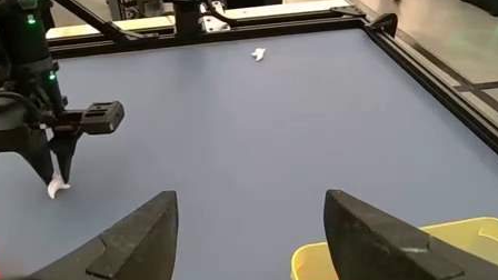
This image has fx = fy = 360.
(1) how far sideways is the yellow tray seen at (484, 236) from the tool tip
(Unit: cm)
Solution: 21.5cm to the right or so.
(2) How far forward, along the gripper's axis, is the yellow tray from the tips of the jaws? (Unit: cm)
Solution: 16.3cm or so.
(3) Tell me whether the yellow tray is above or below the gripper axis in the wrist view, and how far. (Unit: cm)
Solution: Nudge it 12.0cm down.
